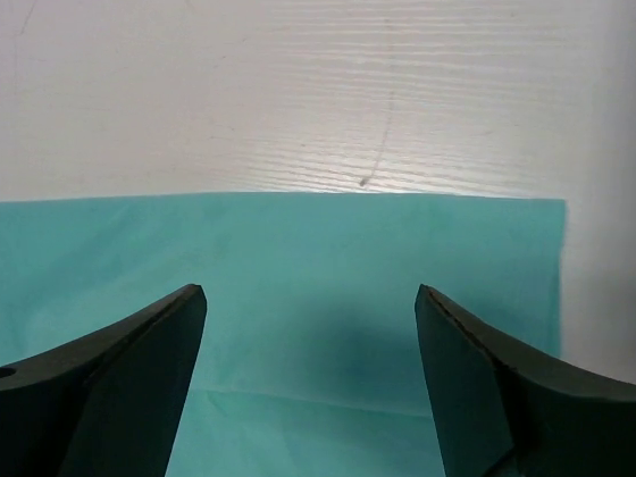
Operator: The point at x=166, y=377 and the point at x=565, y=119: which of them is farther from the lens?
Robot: point at x=565, y=119
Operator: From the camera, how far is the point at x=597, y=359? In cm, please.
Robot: 21.1
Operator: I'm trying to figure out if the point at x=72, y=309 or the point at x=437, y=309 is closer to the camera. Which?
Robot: point at x=437, y=309
